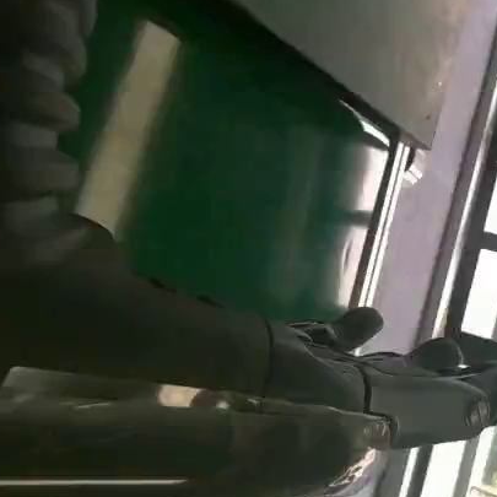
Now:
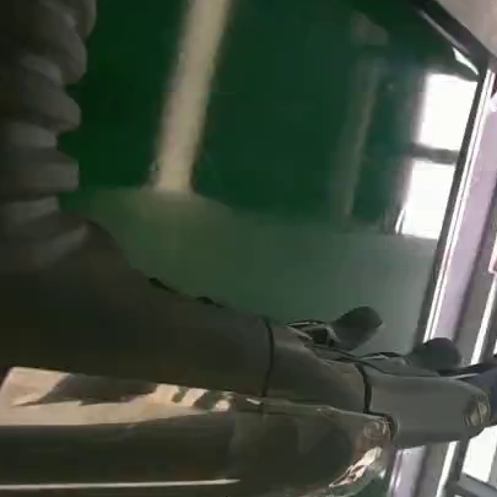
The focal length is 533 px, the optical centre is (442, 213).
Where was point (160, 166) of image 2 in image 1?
out of view
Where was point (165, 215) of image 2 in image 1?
out of view
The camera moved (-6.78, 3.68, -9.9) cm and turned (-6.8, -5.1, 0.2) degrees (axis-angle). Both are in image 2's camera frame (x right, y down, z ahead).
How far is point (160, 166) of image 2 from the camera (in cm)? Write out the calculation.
Same point in image 1: out of view, so can't triangulate
Estimated depth ≈ 43.1 cm
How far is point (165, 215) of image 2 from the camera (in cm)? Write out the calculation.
Same point in image 1: out of view, so can't triangulate
Estimated depth ≈ 44.5 cm
